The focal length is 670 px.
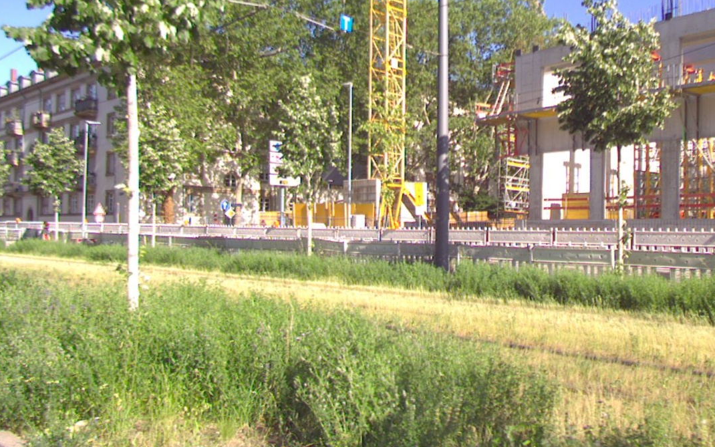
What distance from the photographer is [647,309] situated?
10.8m

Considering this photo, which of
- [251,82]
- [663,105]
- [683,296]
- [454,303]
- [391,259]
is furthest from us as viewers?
[251,82]

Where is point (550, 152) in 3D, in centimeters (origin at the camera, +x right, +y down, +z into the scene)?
(1045, -370, 3492)

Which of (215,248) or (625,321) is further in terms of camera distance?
(215,248)

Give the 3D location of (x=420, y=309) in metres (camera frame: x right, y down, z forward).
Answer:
(1.15, 1.48, 11.92)

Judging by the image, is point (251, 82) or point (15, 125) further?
point (15, 125)

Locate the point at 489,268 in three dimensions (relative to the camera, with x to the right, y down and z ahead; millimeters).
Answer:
(2840, 947, 14112)

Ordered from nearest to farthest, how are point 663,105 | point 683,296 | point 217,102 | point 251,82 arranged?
point 683,296 < point 663,105 < point 251,82 < point 217,102

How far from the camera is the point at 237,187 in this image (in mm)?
63060

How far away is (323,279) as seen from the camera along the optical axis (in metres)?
17.3

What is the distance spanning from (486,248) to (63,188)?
85.3ft

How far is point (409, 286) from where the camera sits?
49.0 ft

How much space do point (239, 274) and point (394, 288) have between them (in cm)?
617

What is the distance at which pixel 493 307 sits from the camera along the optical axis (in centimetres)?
1205

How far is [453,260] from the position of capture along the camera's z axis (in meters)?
17.2

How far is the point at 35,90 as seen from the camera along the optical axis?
7084cm

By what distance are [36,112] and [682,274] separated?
7132cm

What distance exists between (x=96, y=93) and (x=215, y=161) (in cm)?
1126

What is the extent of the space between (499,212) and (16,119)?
5363cm

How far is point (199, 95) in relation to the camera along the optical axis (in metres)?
53.8

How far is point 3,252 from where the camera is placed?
35.6 metres

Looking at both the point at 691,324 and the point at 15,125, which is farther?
the point at 15,125

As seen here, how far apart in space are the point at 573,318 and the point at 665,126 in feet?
15.1
